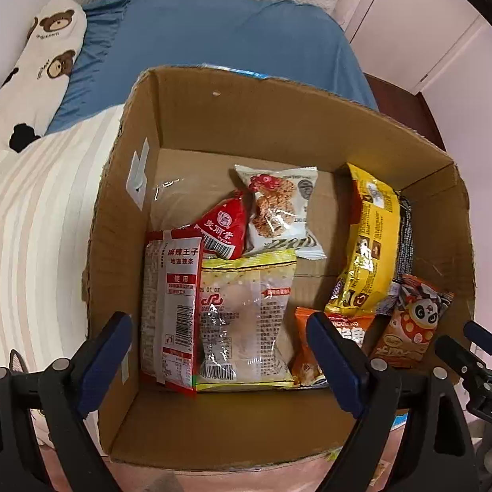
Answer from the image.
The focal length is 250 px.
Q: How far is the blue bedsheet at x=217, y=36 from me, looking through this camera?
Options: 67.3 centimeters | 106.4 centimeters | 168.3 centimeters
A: 67.3 centimeters
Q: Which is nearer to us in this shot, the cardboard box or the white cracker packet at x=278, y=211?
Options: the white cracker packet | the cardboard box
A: the cardboard box
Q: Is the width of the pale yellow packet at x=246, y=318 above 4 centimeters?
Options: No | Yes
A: Yes
